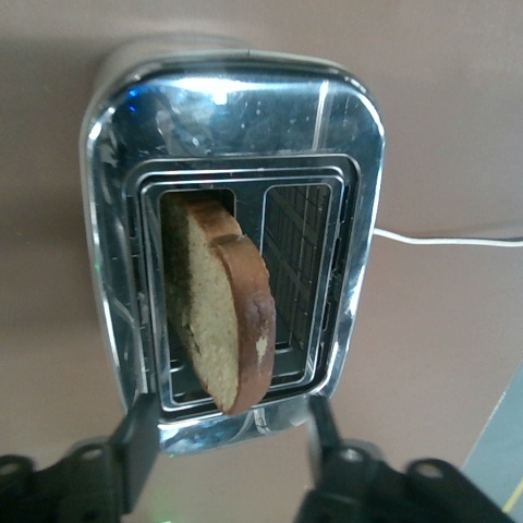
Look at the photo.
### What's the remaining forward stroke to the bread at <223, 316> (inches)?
1.4 in.

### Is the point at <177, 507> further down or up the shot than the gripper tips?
Down.

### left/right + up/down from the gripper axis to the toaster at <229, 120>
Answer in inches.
0.2 in to the left and 4.7 in up.

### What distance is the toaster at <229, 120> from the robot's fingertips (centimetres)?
12.5 cm.

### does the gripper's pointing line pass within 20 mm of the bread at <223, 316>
No.

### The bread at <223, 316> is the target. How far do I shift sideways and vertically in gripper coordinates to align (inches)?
0.3 in to the left and 1.2 in up.

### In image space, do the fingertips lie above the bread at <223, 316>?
No.

